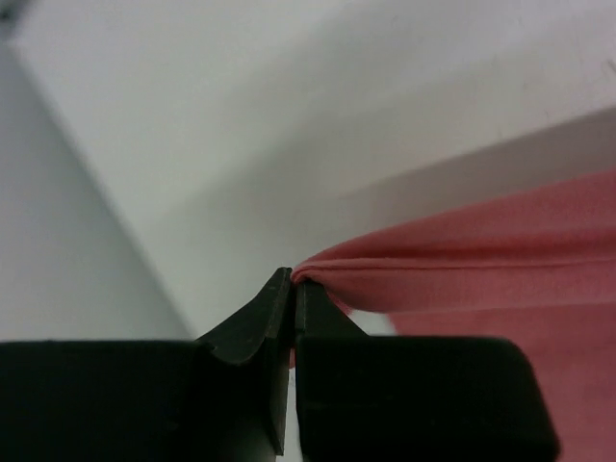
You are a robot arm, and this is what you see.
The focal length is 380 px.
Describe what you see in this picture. A dark gripper at the bottom of a blurry view pinches the end of a reddish-pink cloth above a pale surface.
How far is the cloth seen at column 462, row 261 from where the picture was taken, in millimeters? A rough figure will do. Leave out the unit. 139
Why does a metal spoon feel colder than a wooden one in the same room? Metal conducts heat away from your hand faster than wood does.
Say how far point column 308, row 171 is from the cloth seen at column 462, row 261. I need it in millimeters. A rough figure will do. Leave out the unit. 96
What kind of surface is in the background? A plain, pale, flat surface
